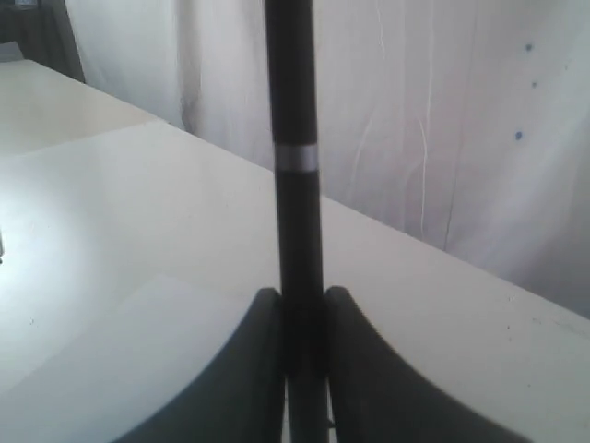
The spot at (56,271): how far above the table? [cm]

0.0

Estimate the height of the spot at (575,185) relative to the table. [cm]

10.7

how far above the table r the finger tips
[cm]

26.4

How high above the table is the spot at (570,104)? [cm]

19.8

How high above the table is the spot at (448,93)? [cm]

18.6

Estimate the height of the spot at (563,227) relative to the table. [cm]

5.0

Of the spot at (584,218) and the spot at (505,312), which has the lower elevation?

spot at (505,312)

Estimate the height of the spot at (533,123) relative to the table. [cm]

16.9

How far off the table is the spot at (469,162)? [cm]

9.5

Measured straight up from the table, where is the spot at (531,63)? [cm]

23.8

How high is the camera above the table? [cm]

34.8

